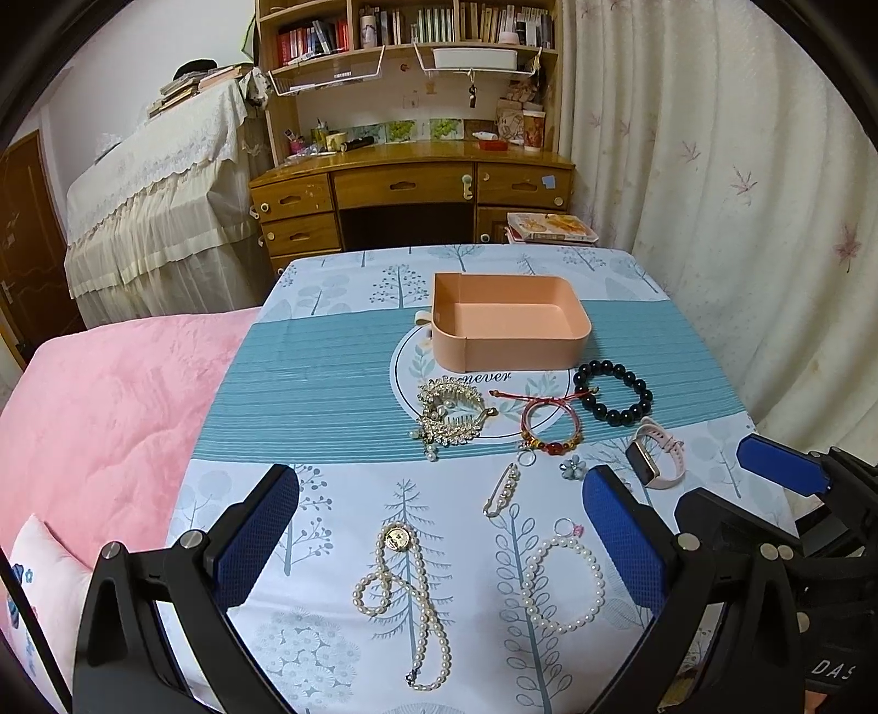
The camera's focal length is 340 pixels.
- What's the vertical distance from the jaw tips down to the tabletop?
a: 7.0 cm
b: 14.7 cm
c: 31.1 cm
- b: 14.7 cm
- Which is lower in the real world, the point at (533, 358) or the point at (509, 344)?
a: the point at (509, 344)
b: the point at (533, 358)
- b: the point at (533, 358)
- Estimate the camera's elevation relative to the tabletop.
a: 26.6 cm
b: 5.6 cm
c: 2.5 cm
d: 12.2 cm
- a: 26.6 cm
